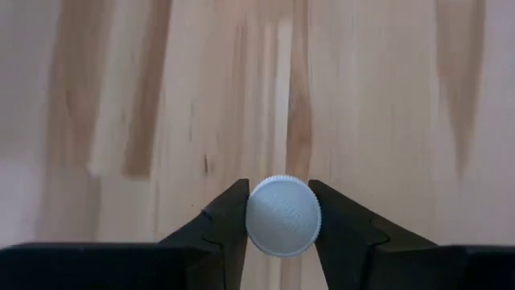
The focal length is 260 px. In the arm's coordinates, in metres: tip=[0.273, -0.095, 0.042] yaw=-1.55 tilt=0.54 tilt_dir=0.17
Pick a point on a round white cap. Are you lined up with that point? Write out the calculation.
Round white cap: at (282, 217)
Where the gripper would land: (283, 192)
Gap right in the image ≈ -0.001 m
Gap up in the image ≈ -0.008 m
Image right, in the arm's axes = (cos(yaw), sin(yaw)) = (cos(-1.55), sin(-1.55)) = (0.021, -1.000)
Image up, in the arm's axes = (-sin(yaw), cos(yaw)) = (1.000, 0.021)
Move = gap right · image right + gap up · image up = -0.001 · (0.021, -1.000) + (-0.008) · (1.000, 0.021) = (-0.008, 0.001) m
New position = tip + move = (0.273, -0.095) + (-0.008, 0.001) = (0.265, -0.094) m
Distance to move = √((-0.008)² + 0.001²) = 0.008 m
Lined up (within 0.02 m)? 0.008 < 0.02, so yes
